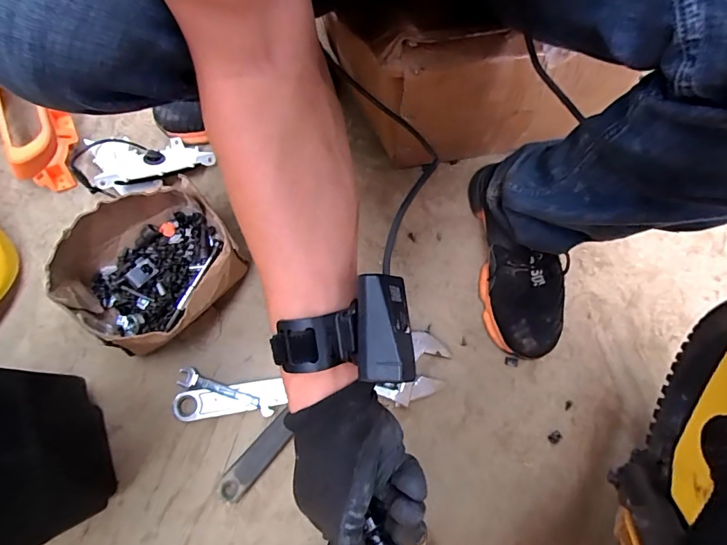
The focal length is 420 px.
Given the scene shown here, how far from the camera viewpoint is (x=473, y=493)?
52.6 centimetres

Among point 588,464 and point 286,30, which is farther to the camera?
point 588,464

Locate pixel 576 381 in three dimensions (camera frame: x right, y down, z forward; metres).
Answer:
(0.283, 0.144, 0.566)

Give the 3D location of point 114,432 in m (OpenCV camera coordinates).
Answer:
(-0.318, 0.204, 0.523)

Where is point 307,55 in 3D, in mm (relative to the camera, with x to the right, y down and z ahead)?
(-36, -141, 270)

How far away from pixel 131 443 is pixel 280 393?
0.200 metres

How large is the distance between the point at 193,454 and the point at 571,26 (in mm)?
584

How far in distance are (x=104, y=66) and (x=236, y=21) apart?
0.269 ft

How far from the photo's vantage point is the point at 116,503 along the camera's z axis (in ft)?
1.643

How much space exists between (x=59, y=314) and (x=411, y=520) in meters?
0.549

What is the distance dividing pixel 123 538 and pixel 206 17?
1.867ft

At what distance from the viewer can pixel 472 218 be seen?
619 millimetres

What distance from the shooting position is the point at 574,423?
0.550 m

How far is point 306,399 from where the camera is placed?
0.272 meters

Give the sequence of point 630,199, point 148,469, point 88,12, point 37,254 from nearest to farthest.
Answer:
point 88,12, point 630,199, point 148,469, point 37,254

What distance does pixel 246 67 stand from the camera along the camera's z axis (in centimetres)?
25.2

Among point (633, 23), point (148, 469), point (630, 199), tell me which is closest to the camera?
point (633, 23)

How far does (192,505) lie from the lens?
0.506 meters

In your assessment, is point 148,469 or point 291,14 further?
point 148,469

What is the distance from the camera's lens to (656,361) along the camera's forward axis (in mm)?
585

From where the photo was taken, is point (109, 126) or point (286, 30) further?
point (109, 126)

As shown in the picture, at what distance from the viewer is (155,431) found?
0.527 meters

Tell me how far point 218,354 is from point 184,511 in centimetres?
19.0
